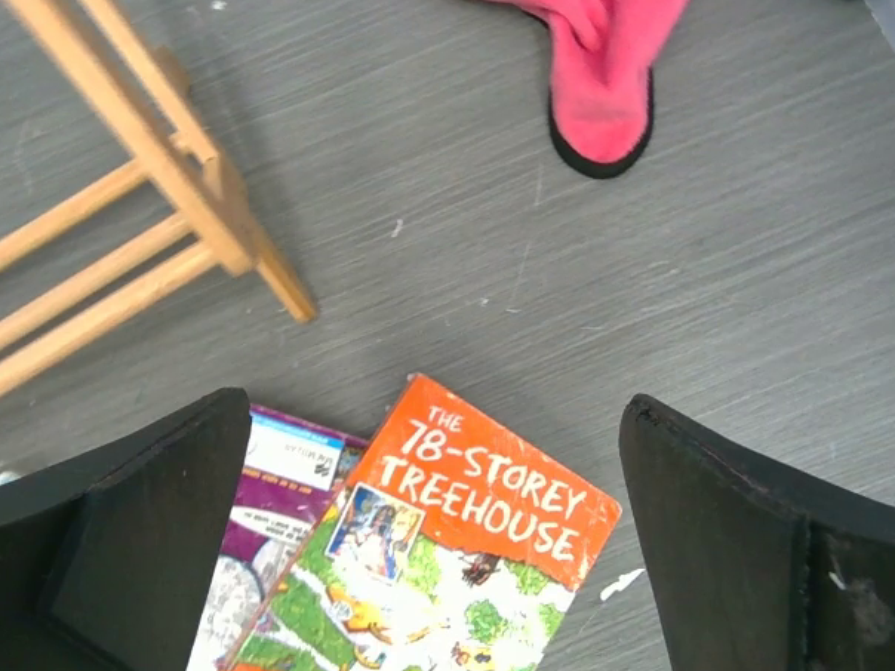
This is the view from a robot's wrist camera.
If you guide a person facing the camera toward the purple book at (x=300, y=453) by clock directions, with 12 straight ahead, is it closer to 9 o'clock or 3 o'clock?
(A) 9 o'clock
(B) 3 o'clock
Answer: B
If the items were numbered upward starting from the bottom of the picture, which of the purple book at (x=300, y=453) or the orange paperback book at (x=430, y=582) gets the larger number?
(A) the orange paperback book
(B) the purple book
Answer: B
To nudge the purple book at (x=300, y=453) with the gripper, which way should the gripper head, right or left, from the camera's view?
(A) right
(B) left
Answer: B
